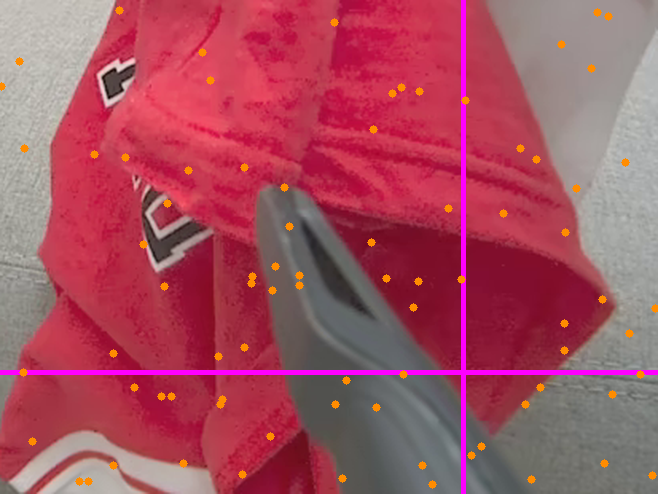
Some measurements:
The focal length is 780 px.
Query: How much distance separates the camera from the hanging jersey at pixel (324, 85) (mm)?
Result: 147
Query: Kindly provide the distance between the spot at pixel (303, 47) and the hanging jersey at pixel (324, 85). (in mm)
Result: 8
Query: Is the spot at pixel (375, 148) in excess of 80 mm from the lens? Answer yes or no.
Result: Yes.
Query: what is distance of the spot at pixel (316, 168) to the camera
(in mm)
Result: 146
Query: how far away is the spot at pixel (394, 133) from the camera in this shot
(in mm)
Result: 149
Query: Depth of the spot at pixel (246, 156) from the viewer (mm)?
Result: 138
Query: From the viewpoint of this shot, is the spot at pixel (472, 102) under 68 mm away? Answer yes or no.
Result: No.
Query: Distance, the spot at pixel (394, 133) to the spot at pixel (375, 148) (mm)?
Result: 5
